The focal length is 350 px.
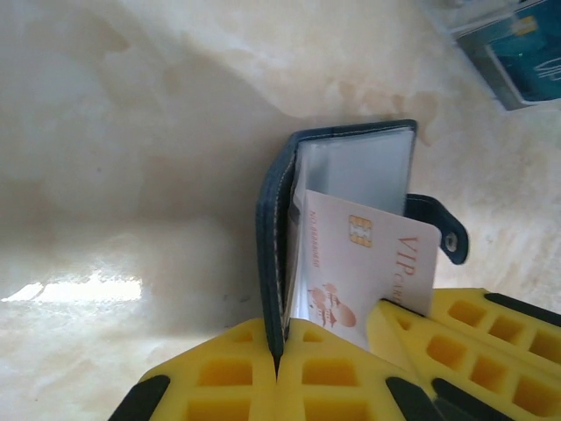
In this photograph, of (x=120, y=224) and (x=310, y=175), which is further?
(x=310, y=175)

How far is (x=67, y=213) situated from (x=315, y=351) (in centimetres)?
8.3

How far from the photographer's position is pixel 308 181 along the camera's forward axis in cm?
14.3

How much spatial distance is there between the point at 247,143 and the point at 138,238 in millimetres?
52

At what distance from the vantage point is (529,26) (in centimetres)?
16.2

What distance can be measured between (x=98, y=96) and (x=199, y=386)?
84 millimetres

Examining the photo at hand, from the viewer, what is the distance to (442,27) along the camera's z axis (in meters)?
0.172

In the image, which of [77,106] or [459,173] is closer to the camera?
[77,106]

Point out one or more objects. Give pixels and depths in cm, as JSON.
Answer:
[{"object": "card holder", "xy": [271, 228], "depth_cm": 7.3}, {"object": "white credit card", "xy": [368, 264], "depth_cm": 12.5}]

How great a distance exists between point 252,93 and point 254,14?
26 mm

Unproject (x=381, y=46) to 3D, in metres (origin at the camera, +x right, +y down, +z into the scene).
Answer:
(0.048, -0.075, 0.154)

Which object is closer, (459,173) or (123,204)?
(123,204)

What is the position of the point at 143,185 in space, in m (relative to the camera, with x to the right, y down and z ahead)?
(-0.043, -0.009, 0.114)

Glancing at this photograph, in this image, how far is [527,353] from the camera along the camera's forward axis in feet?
0.330

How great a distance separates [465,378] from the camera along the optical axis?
0.097m

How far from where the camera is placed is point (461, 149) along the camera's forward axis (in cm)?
21.7

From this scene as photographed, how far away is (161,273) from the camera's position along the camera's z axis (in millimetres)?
127

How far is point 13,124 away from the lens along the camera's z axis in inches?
3.55
